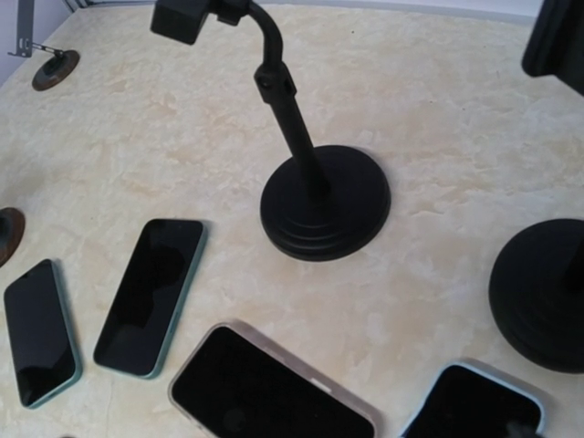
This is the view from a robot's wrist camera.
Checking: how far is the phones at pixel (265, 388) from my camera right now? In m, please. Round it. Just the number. 0.32
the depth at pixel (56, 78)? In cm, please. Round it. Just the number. 68
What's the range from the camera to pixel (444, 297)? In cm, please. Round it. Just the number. 32
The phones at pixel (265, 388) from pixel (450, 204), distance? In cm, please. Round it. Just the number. 20
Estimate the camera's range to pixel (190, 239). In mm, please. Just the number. 410
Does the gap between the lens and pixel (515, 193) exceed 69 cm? no
